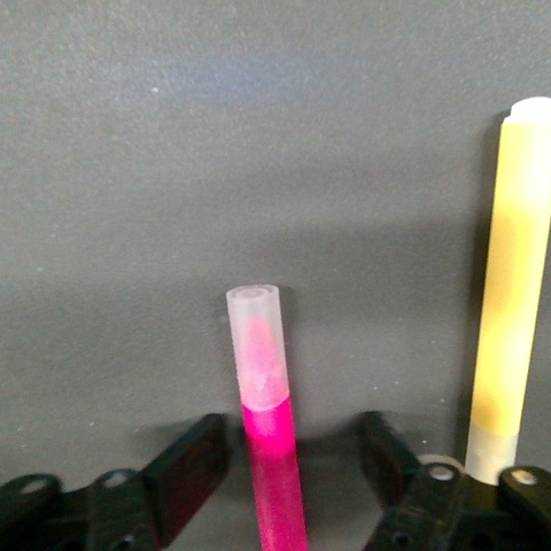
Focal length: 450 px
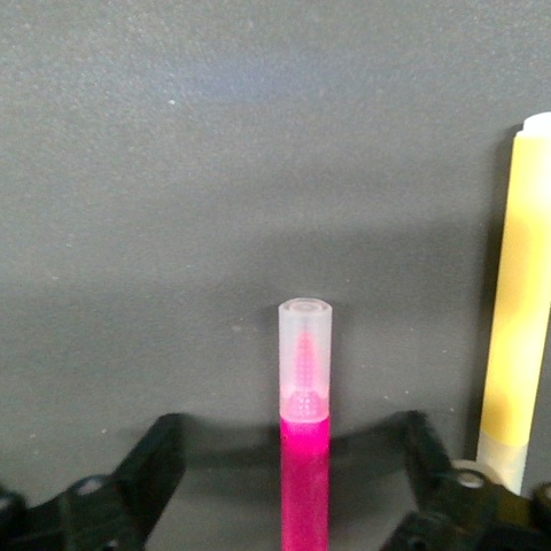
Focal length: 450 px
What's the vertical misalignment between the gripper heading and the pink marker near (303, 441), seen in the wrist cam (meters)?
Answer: Up 0.015 m
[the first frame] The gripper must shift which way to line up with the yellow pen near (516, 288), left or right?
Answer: Right
